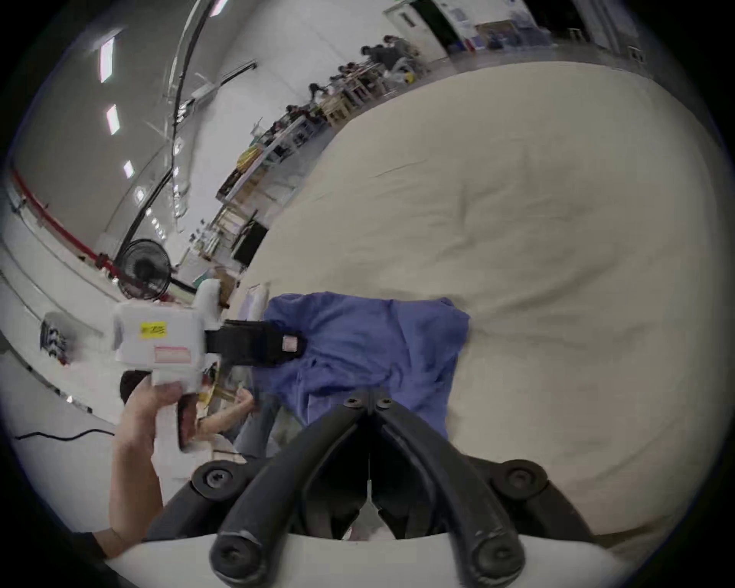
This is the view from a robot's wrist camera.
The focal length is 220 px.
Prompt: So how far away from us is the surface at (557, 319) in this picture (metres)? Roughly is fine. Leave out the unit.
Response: 0.17

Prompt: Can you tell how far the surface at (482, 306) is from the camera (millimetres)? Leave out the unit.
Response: 229

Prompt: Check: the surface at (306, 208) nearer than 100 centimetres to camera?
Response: yep

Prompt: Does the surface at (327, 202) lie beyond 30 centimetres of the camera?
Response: yep

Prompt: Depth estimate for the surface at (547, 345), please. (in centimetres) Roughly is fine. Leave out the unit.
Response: 16

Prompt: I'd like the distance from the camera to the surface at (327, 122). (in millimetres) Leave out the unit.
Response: 4635

